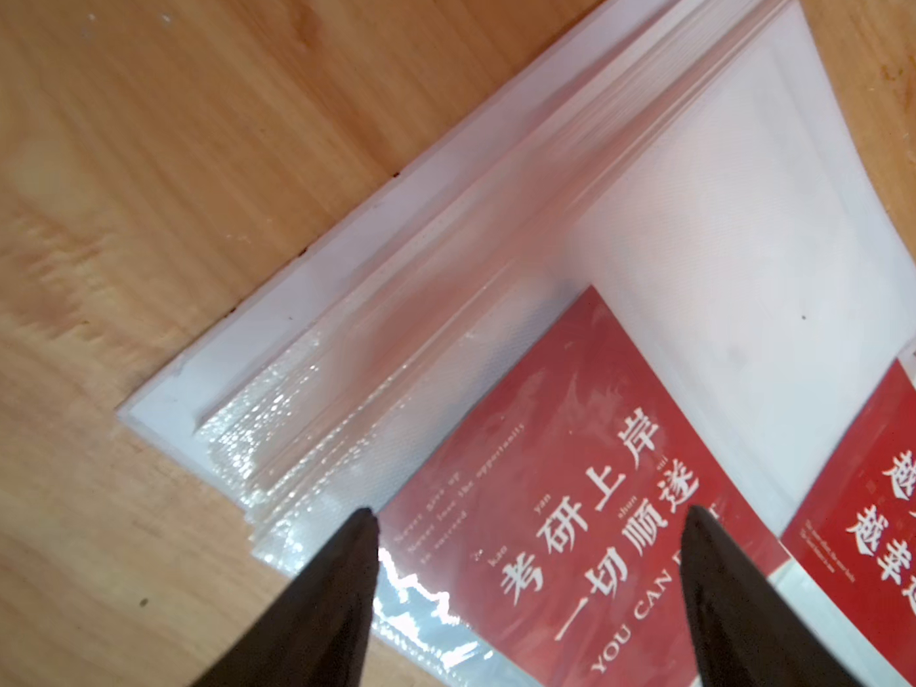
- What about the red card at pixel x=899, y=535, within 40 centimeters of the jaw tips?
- yep
